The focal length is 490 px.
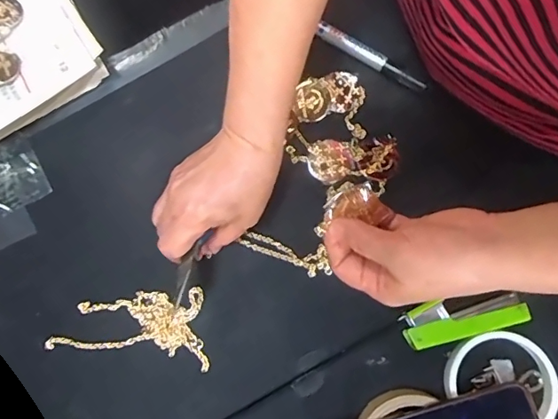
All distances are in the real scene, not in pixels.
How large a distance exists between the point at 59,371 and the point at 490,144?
0.45 m

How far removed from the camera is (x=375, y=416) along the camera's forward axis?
388 mm

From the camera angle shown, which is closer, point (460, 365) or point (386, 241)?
point (386, 241)

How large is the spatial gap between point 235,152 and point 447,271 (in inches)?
6.92

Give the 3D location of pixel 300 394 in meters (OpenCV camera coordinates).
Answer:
(0.018, 0.158, 0.422)

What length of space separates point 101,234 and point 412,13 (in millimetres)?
345

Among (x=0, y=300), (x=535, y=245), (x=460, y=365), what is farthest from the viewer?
(x=0, y=300)

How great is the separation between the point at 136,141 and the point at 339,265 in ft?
0.81

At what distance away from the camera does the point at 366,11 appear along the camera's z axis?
481mm

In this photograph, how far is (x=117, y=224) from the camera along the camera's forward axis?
0.47 metres

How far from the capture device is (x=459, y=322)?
0.41 m

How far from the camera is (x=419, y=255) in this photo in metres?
0.32

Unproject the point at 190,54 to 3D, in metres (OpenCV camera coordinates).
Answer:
(-0.089, -0.156, 0.498)

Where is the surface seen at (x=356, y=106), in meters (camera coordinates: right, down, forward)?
(0.074, -0.099, 0.476)

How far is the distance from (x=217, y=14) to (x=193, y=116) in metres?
0.11

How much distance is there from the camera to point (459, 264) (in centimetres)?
30.9

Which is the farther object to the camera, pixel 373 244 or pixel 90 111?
pixel 90 111

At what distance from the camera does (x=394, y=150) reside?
0.47 meters

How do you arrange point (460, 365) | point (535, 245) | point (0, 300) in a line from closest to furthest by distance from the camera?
point (535, 245)
point (460, 365)
point (0, 300)

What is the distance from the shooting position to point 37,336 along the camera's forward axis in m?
0.44

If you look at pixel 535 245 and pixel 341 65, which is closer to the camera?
pixel 535 245

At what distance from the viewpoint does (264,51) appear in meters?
0.34

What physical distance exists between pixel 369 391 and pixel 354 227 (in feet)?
0.52
